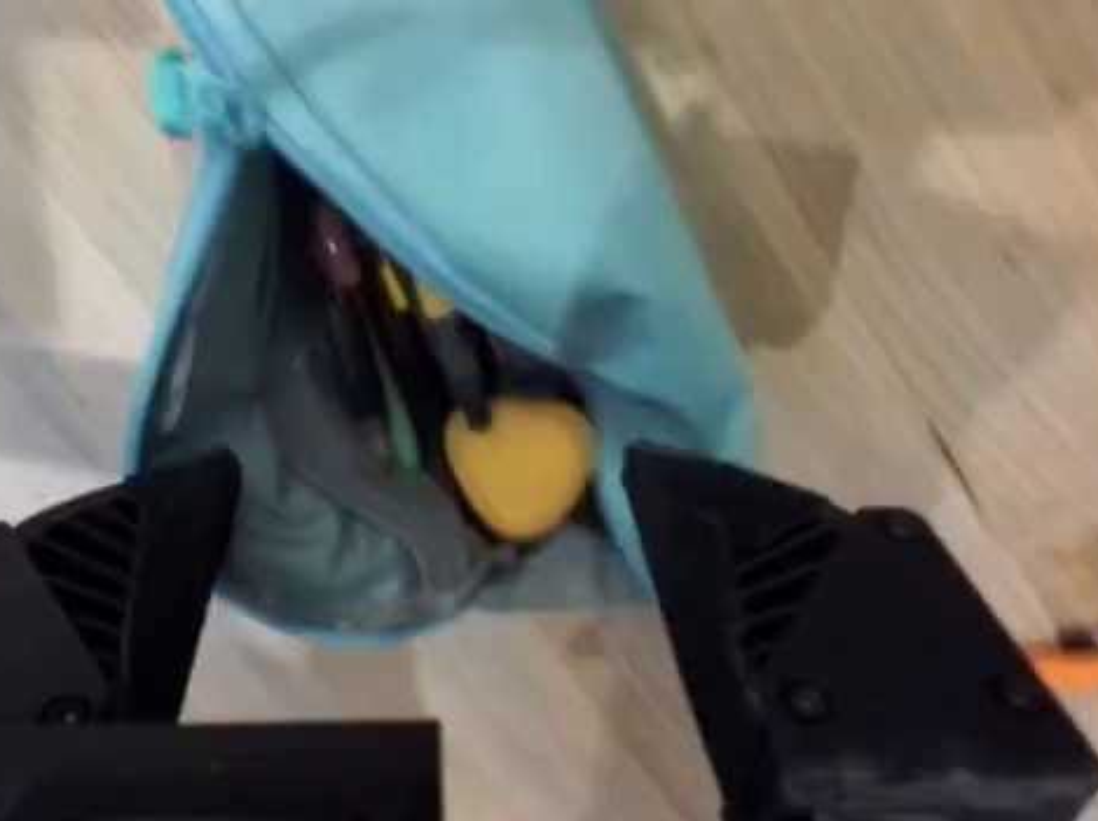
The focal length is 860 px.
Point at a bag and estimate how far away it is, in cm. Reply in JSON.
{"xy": [441, 106], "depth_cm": 16.2}
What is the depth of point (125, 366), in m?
0.296
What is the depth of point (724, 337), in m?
0.208
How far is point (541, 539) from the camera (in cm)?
24.2
